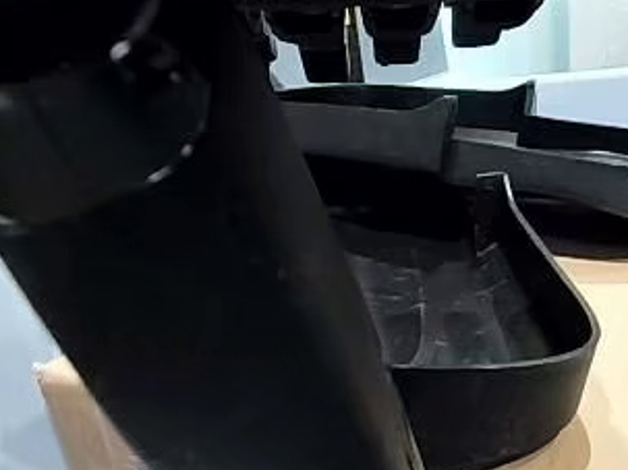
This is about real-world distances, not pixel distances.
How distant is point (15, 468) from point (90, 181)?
0.08 metres

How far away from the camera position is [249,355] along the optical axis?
0.206 ft

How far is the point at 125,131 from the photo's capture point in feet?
0.17

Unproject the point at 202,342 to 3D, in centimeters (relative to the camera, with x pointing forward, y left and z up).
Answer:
(6.1, 1.1, -1.0)

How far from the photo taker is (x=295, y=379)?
66mm

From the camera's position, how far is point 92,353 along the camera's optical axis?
0.202 ft

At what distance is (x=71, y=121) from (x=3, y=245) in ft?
0.05

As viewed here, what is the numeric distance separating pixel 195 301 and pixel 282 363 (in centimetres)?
1.2

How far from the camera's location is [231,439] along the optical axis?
6.9cm

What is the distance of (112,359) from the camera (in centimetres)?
6.2

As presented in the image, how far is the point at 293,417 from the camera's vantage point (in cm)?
6.8

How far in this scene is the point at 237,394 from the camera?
65 mm

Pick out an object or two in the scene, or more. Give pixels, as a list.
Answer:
- black tray (457, 319)

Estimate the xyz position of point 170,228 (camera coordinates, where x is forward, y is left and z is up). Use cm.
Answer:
(5.4, 1.2, 0.1)
